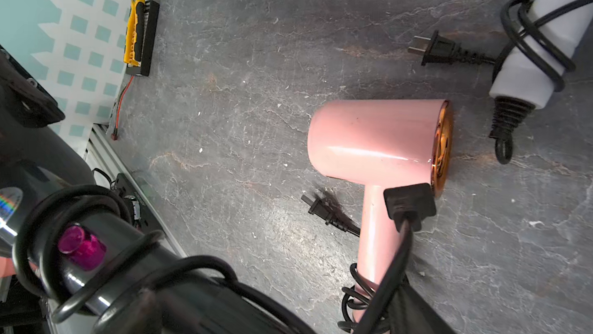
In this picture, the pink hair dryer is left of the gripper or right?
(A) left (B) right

(B) right

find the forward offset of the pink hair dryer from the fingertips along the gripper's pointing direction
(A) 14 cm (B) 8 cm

(A) 14 cm

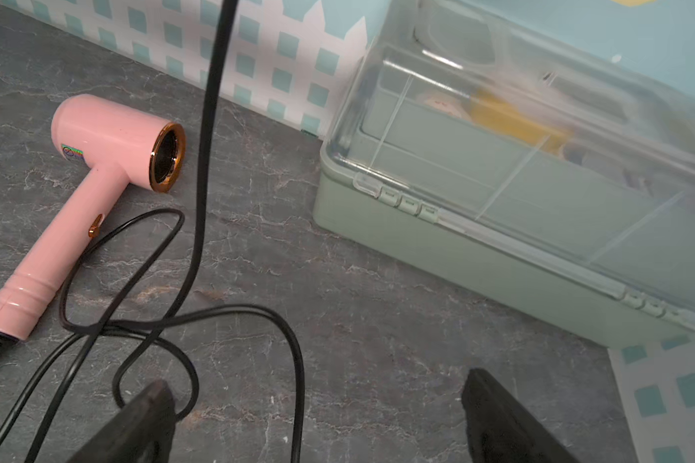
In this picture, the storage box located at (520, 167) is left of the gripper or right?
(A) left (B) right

(B) right

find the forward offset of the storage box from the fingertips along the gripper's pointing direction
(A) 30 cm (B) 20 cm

(B) 20 cm

